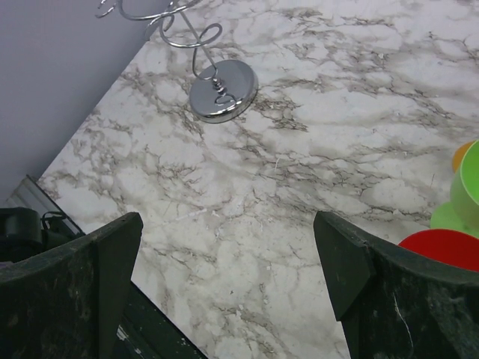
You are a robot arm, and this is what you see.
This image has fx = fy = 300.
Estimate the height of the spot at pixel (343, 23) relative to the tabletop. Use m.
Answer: 0.000 metres.
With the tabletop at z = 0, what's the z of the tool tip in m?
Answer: 0.297 metres.
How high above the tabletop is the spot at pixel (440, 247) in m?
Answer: 0.163 metres.
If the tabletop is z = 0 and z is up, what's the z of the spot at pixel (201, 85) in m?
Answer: 0.019 metres.
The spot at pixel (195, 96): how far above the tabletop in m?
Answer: 0.016 metres.
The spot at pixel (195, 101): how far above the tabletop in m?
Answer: 0.016 metres.
